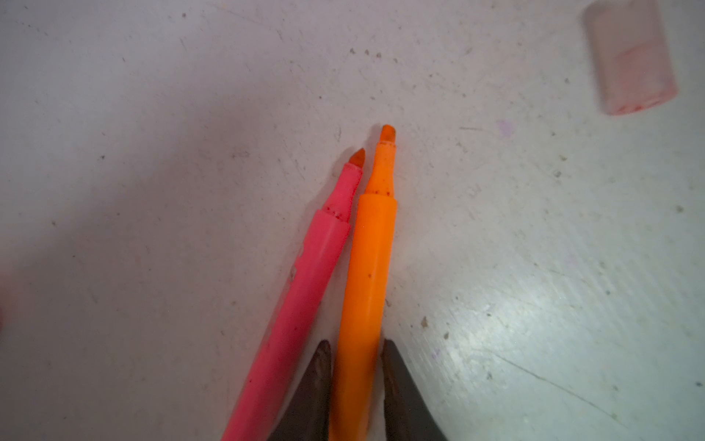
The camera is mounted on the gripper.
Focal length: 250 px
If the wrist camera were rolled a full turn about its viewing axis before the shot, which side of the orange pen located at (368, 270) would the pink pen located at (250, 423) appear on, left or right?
left
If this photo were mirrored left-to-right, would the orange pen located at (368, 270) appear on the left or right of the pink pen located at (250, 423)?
left
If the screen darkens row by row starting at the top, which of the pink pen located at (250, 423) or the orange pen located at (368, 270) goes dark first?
the orange pen
